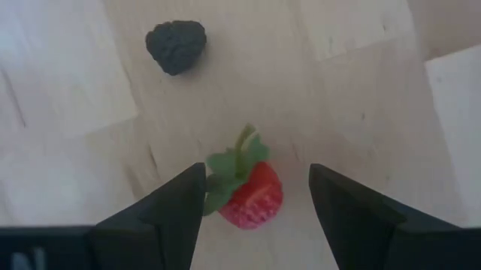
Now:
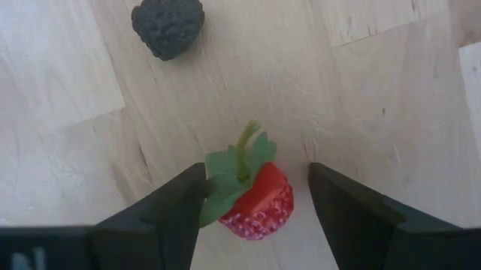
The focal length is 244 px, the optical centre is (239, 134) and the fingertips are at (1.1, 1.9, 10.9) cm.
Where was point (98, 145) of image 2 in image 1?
[113, 149]
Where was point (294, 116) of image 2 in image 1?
[285, 120]
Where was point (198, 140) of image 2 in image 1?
[202, 142]
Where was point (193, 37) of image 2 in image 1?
[197, 56]
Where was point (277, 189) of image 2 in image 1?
[268, 184]
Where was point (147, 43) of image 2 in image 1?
[158, 62]
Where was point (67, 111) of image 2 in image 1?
[88, 119]
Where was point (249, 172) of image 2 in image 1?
[244, 167]
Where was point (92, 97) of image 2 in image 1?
[110, 108]
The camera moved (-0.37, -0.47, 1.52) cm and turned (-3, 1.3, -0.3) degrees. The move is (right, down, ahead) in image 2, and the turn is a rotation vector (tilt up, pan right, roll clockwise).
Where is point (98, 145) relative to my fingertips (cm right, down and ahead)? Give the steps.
In image 1: (113, 149)
Lens distortion: small
Without the rotation = (113, 149) rotated by (3, -1.3, 0.3) degrees = (106, 136)
Parallax in y = 136 - 145 = -9 px, too small to triangulate
Depth by eye ≈ 11.6 cm
Right of the camera = (x - centre x) × depth / focal length = (98 - 239) × 11.6 / 244 = -6.7 cm
Down from the camera = (y - centre y) × depth / focal length = (145 - 134) × 11.6 / 244 = 0.5 cm
From the fingertips = (right, down, depth) - fingertips = (-6.7, 0.5, 11.6) - (1.1, 1.9, 10.9) = (-7.8, -1.4, 0.7) cm
Between the fingers? no
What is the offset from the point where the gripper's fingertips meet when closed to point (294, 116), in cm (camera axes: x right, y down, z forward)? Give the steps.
In image 1: (285, 120)
Lens distortion: small
Without the rotation = (285, 120) rotated by (3, -1.3, 0.3) degrees = (280, 107)
Parallax in x = 280 - 294 = -14 px
Pixels from centre = 280 - 239 = 41 px
Depth = (focal length × move right - pixels from centre × move ahead) / parallax = (244 × (-0.37) - 41 × 1.52) / (-14) = (-90.28 - 62.32) / (-14) = -152.6 / (-14) = 10.9 cm
Right of the camera = (x - centre x) × depth / focal length = (294 - 239) × 10.9 / 244 = 2.5 cm
Down from the camera = (y - centre y) × depth / focal length = (116 - 134) × 10.9 / 244 = -0.8 cm
From the fingertips = (right, down, depth) - fingertips = (2.5, -0.8, 10.9) - (1.1, 1.9, 10.9) = (1.4, -2.7, 0.0) cm
Between the fingers? no
